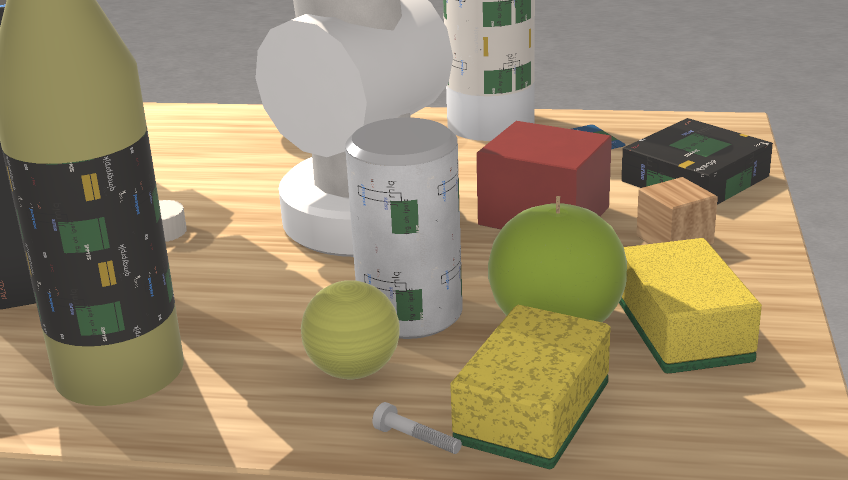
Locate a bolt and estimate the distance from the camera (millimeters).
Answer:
(412, 428), 617 millimeters

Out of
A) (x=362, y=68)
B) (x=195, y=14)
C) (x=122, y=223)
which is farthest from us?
(x=195, y=14)

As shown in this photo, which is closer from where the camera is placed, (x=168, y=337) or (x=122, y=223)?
(x=122, y=223)

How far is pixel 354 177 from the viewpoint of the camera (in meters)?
0.678

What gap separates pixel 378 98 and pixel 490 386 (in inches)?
9.50

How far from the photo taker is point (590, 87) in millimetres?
2902

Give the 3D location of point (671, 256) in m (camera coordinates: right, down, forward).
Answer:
(0.151, 0.010, 0.713)

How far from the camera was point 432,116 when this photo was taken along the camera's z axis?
1047mm

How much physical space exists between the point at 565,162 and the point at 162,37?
110.75 inches

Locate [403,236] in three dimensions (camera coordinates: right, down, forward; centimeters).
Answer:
(-1.2, -0.2, 67.9)

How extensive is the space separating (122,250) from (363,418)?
0.159 m

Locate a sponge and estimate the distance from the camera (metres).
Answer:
(531, 385), 0.597 metres

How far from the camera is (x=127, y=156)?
614mm

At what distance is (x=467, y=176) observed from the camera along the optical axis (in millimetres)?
927

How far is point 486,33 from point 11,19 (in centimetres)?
45.0

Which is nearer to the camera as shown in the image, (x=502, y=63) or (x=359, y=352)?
(x=359, y=352)

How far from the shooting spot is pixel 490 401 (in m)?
0.596

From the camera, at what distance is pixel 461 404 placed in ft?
1.987

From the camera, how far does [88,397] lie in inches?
26.13
